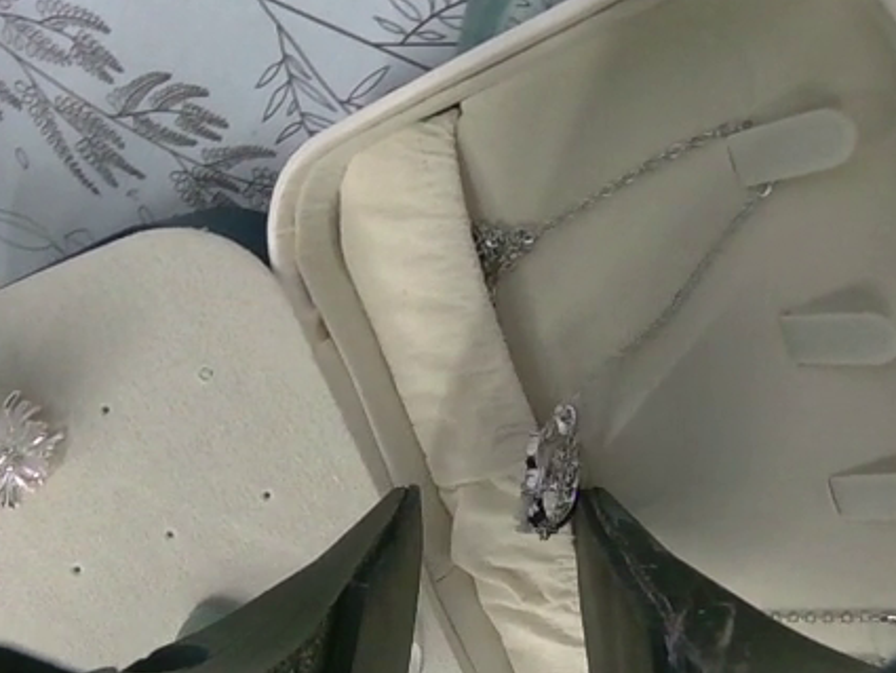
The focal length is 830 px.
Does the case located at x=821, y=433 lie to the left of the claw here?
Nope.
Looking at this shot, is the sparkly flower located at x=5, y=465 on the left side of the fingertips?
Yep.
